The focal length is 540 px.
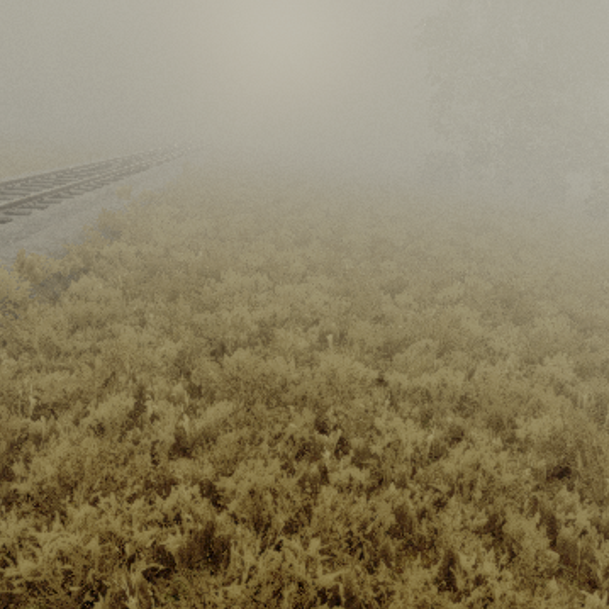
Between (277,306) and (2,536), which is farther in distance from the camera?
(277,306)

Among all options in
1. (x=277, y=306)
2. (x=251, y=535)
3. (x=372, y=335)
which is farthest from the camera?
(x=277, y=306)

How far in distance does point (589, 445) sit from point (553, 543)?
1.32m

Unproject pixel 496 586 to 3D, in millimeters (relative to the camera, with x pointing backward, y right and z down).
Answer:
(-3310, 1278, 1887)

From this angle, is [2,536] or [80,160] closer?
[2,536]

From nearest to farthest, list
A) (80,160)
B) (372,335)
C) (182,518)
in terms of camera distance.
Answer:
(182,518) < (372,335) < (80,160)

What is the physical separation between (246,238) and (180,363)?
774 cm

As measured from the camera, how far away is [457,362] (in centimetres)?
765

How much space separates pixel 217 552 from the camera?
13.7ft

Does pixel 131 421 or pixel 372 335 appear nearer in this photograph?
pixel 131 421

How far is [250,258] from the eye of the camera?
11.8m

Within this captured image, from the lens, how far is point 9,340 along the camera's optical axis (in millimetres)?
7705

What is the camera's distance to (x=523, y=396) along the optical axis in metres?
6.23

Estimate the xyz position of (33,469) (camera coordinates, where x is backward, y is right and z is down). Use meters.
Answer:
(-4.40, -2.03, 1.28)
